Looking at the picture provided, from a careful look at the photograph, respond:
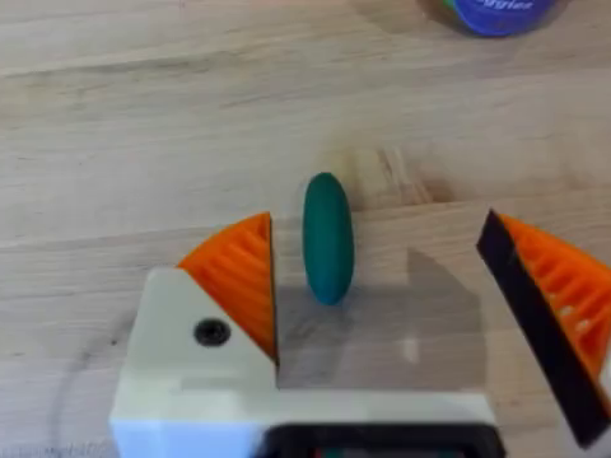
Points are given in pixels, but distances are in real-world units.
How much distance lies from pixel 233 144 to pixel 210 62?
5.4 cm

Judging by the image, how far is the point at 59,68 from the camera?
0.898 ft

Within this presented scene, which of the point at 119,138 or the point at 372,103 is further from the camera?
the point at 372,103

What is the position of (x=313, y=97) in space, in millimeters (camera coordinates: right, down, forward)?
(5, -82, 292)

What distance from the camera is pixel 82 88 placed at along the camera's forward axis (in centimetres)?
27.4

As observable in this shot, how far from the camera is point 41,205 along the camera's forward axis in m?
0.259

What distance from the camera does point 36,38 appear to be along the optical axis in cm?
27.2

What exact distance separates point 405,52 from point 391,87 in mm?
25

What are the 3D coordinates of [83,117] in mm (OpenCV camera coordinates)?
(-134, -67, 271)

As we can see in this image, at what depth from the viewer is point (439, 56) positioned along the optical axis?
30.6 cm

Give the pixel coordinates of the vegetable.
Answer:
(327,238)

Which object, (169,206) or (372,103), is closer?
(169,206)

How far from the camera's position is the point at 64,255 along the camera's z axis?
0.257 metres

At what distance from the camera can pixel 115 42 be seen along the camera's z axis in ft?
0.921

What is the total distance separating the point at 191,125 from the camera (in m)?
0.280

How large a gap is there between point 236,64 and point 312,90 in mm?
51

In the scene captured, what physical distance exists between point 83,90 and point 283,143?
4.96 inches
